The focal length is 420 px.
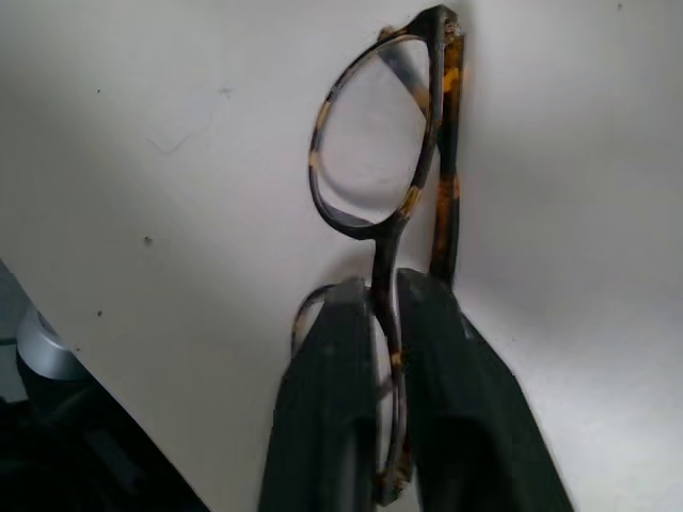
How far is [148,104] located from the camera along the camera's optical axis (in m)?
0.158

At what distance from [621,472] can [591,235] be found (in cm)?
5.8

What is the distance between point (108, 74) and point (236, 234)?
0.288 feet

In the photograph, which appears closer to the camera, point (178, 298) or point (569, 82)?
point (569, 82)

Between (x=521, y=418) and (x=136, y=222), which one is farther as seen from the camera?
(x=136, y=222)

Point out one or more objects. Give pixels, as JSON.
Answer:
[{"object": "glasses", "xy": [390, 172]}]

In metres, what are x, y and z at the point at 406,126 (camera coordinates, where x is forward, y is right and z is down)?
(0.118, 0.019, -0.036)

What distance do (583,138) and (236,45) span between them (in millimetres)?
111

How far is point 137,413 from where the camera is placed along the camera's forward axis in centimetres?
16.4

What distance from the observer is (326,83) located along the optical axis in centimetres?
12.8

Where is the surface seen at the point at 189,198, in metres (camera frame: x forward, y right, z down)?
(0.152, -0.054, -0.021)

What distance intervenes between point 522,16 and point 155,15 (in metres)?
0.128

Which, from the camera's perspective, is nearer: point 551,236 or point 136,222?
point 551,236

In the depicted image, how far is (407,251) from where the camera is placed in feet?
0.389

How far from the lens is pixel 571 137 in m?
0.104

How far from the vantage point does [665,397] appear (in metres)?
0.099

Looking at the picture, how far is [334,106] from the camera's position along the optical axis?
0.419ft

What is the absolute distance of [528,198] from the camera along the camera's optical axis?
10.7 centimetres
